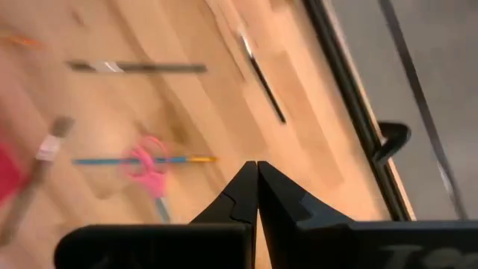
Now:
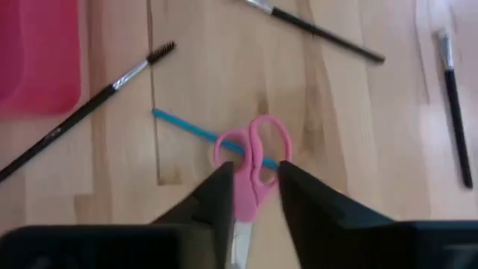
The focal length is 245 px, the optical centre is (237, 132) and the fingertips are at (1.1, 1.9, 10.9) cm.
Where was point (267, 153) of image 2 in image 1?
[154, 155]
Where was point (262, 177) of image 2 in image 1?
[157, 170]
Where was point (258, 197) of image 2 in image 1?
[159, 182]
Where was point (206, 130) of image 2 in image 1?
[113, 158]
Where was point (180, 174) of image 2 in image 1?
[109, 188]
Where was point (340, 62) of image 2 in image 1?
[178, 80]
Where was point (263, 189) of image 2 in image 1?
[160, 176]
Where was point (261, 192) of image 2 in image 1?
[160, 178]
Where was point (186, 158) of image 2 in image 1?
[108, 178]
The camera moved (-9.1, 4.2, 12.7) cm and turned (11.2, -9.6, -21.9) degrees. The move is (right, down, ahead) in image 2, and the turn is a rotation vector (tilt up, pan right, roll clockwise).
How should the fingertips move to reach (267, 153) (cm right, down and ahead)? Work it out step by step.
In image 1: (154, 155)
Lens distortion: small
Without the rotation = (154, 155) rotated by (-11.2, 9.6, 21.9) degrees = (184, 177)
Parallax in x = 184 − 267 = -83 px
Pixels from centre = 184 − 237 = -53 px
Depth = (focal length × move right − pixels from centre × move ahead) / parallax = (245 × (-9.1) − (-53) × 12.7) / (-83) = (-2229.5 − (-673.1)) / (-83) = -1556.4 / (-83) = 18.8 cm
Right of the camera = (x − centre x) × depth / focal length = (267 − 237) × 18.8 / 245 = 2.3 cm
Down from the camera = (y − centre y) × depth / focal length = (153 − 132) × 18.8 / 245 = 1.6 cm
Offset = (right, down, depth) − fingertips = (2.3, 1.6, 18.8) − (1.1, 1.9, 10.9) = (1.2, -0.3, 7.9) cm
Would closing now pinch that exact spot? no
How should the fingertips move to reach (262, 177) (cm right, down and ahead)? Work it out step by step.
In image 1: (157, 170)
Lens distortion: small
Without the rotation = (157, 170) rotated by (-11.2, 9.6, 21.9) degrees = (180, 192)
Parallax in x = 180 − 262 = -82 px
Pixels from centre = 180 − 237 = -57 px
Depth = (focal length × move right − pixels from centre × move ahead) / parallax = (245 × (-9.1) − (-57) × 12.7) / (-82) = (-2229.5 − (-723.9)) / (-82) = -1505.6 / (-82) = 18.4 cm
Right of the camera = (x − centre x) × depth / focal length = (262 − 237) × 18.4 / 245 = 1.9 cm
Down from the camera = (y − centre y) × depth / focal length = (177 − 132) × 18.4 / 245 = 3.4 cm
Offset = (right, down, depth) − fingertips = (1.9, 3.4, 18.4) − (1.1, 1.9, 10.9) = (0.8, 1.5, 7.5) cm
Would closing now pinch that exact spot? no
